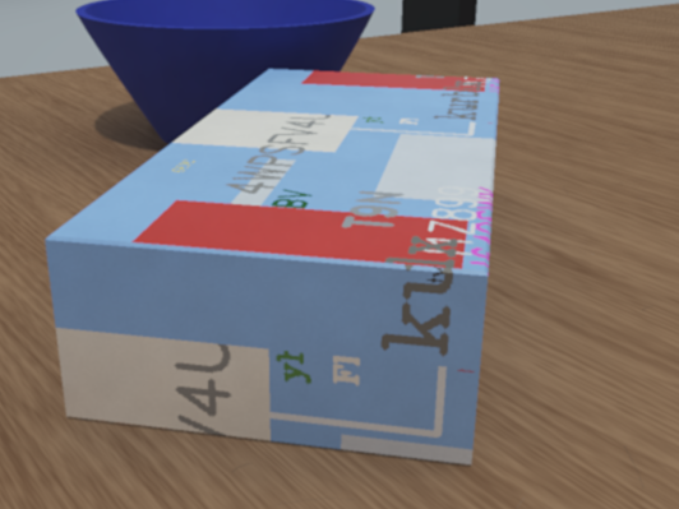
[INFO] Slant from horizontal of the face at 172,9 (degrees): 63
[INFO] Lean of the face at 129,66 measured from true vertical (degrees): 30
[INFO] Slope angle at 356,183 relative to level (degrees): 0
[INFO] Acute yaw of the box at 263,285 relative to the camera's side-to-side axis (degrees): 80
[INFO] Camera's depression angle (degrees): 22
